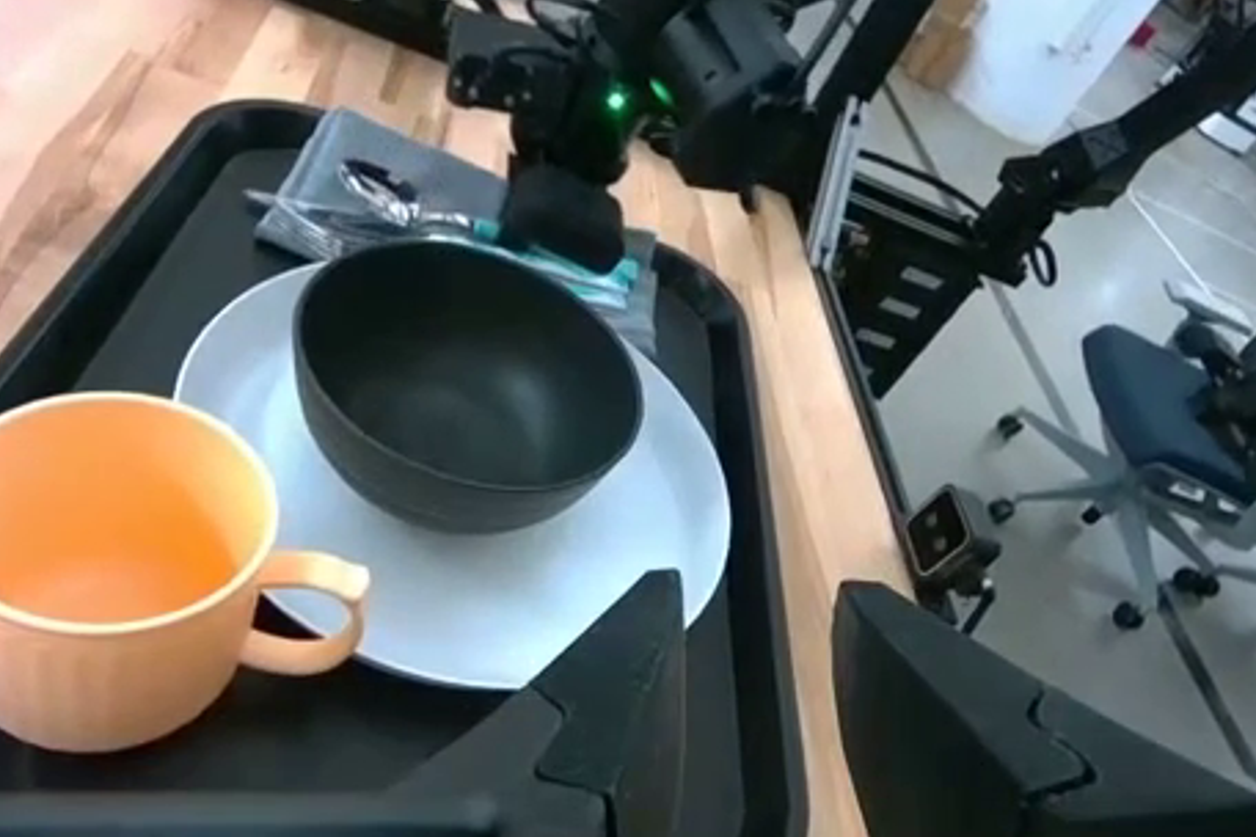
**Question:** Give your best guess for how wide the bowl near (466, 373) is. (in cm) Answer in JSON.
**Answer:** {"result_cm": 14.9}

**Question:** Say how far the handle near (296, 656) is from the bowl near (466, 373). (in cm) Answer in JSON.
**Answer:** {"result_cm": 17.5}

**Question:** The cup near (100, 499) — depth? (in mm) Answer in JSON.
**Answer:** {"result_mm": 301}

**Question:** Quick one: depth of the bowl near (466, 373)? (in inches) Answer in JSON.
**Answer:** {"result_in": 17.6}

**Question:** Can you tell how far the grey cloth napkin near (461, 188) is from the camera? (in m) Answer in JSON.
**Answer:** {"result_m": 0.577}

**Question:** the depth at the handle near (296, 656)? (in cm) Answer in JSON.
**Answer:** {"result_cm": 31.8}

